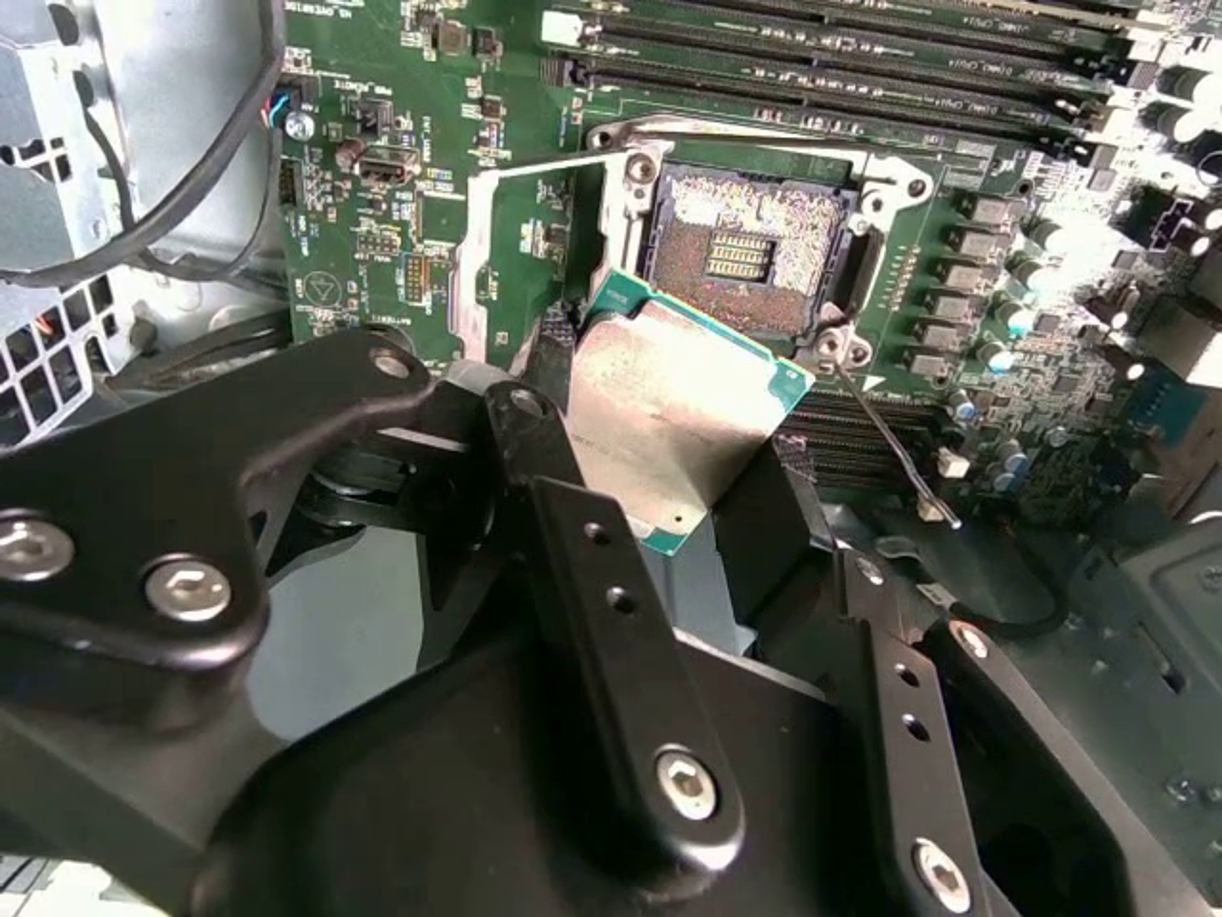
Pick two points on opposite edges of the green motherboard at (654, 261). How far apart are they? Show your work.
Real span: about 28.9 cm
Opposite edges: (289, 261), (1207, 261)
Apparent span = 1207 - 289 = 918 px
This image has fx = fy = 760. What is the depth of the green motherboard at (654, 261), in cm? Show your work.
Depth = focal length * real span / apparent span = 760 * 28.9 / 918 = 23.9 cm
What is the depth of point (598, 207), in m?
0.229
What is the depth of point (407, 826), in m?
0.057
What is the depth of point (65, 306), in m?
0.232
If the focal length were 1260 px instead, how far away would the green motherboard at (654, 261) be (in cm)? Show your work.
Depth = focal length * real span / apparent span = 1260 * 28.9 / 918 = 39.7 cm
